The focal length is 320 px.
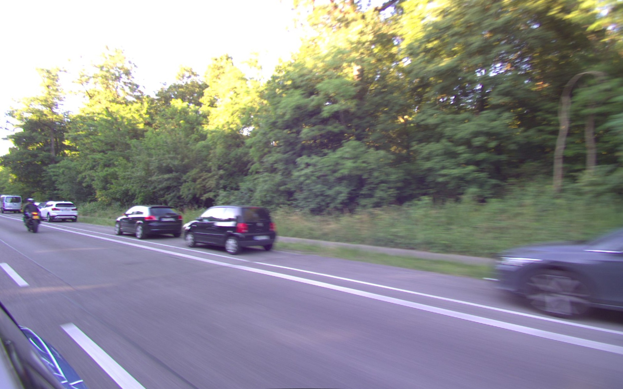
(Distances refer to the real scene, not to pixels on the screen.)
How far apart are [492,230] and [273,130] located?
499 inches

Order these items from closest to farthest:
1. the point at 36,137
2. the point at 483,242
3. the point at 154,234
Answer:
1. the point at 483,242
2. the point at 154,234
3. the point at 36,137

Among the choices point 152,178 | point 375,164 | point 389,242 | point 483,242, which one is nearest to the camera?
point 483,242

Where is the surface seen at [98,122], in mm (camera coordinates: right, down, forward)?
(-25054, -8316, 38988)

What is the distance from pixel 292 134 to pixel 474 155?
9.97m

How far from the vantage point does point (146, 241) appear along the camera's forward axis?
42.8 ft

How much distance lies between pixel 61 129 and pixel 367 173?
55229 millimetres

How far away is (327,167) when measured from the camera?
1768 centimetres

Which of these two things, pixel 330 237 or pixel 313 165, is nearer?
pixel 330 237

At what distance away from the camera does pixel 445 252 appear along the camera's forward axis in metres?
10.6

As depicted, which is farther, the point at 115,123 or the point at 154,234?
the point at 115,123

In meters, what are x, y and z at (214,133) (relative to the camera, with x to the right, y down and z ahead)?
(-7.22, -4.62, 25.54)

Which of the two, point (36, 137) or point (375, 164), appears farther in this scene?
point (36, 137)

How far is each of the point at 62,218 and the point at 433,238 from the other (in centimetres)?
2683

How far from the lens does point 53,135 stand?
52160mm

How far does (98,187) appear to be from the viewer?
35976mm

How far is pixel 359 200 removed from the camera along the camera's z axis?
60.9 feet

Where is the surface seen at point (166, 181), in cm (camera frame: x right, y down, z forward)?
(-1150, -95, 2648)

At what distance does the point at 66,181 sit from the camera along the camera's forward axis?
134 feet

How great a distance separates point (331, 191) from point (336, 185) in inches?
27.4

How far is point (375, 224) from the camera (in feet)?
45.1

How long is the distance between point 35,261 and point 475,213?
45.1 feet

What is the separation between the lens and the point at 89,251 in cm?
997
